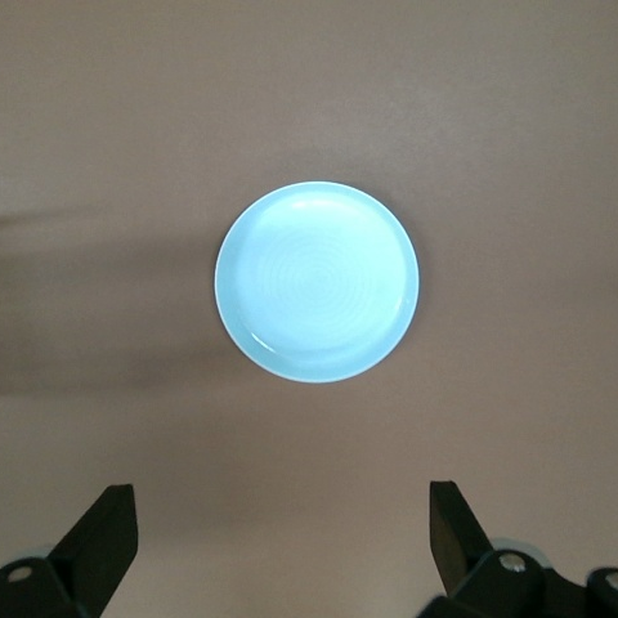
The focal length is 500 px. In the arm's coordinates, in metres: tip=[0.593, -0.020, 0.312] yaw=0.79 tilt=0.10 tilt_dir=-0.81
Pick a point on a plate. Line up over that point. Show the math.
Plate: pixel (317, 282)
Spot straight below the gripper: (302, 301)
Offset right in the image ≈ 0.015 m
Offset up in the image ≈ 0.018 m
Image right, in the arm's axes = (cos(yaw), sin(yaw)) = (cos(0.79), sin(0.79)) = (0.704, 0.710)
Image up, in the arm's axes = (-sin(yaw), cos(yaw)) = (-0.710, 0.704)
Move = offset right × image right + offset up × image up = 0.015 × (0.704, 0.710) + 0.018 × (-0.710, 0.704) = (-0.002, 0.023) m
Goal = tip + move = (0.593, -0.020) + (-0.002, 0.023) = (0.591, 0.003) m
Distance to move = √((-0.002)² + 0.023²) = 0.023 m
Lined up to begin with (within 0.02 m)? 0.023 ≥ 0.02, so no
